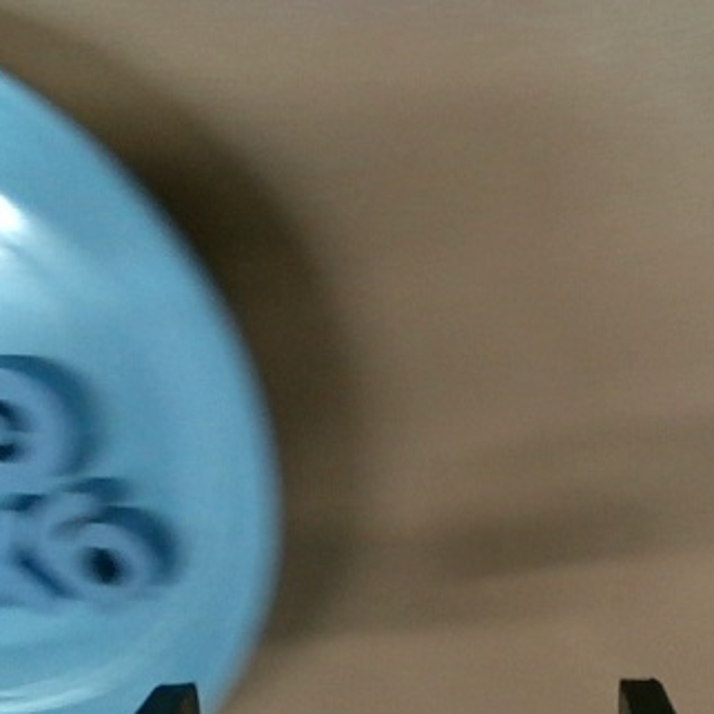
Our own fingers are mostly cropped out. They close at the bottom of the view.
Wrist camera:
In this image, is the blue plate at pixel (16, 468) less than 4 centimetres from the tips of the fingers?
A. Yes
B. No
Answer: B.
